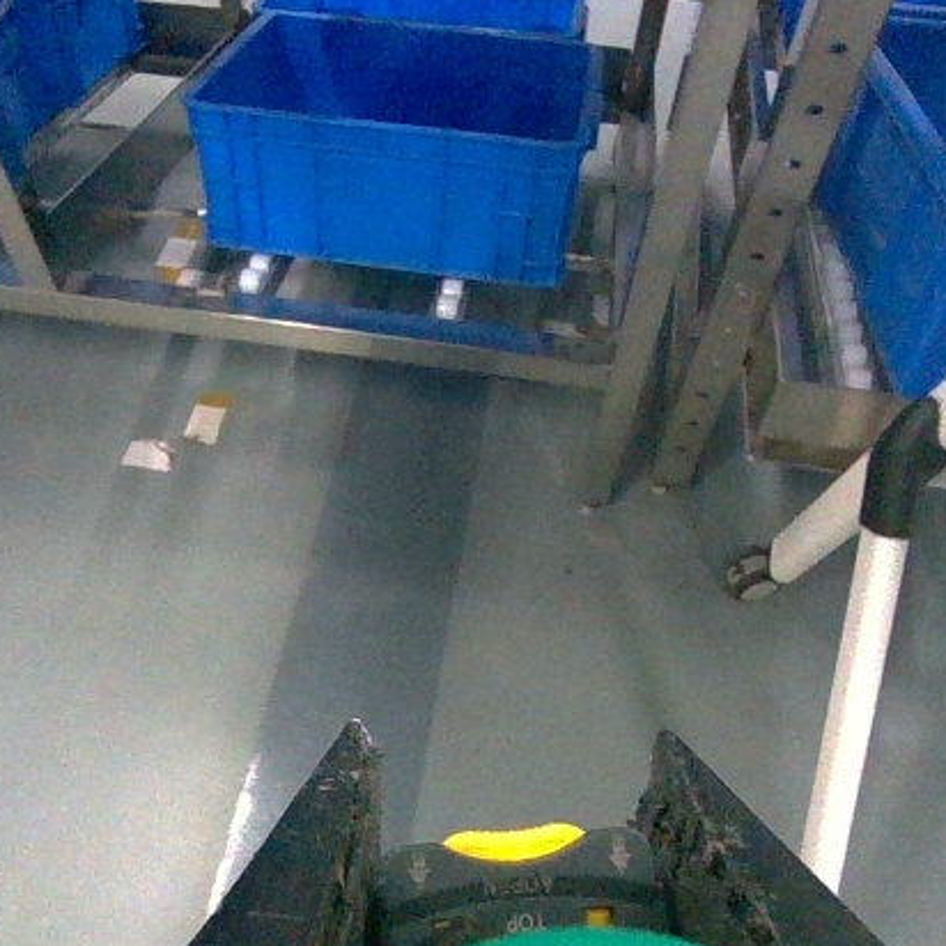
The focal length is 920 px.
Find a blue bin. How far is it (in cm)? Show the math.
Pixel: (414, 148)
Edges: (191, 121), (579, 166)
Apparent size = sqrt((579 - 191)**2 + (166 - 121)**2) = 391 px
Real size ~ 40.9 cm
Depth = focal length * real size / apparent size = 920 * 40.9 / 391 = 96.2 cm
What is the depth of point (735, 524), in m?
1.19
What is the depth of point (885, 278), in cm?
85.6
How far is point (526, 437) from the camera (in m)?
1.27
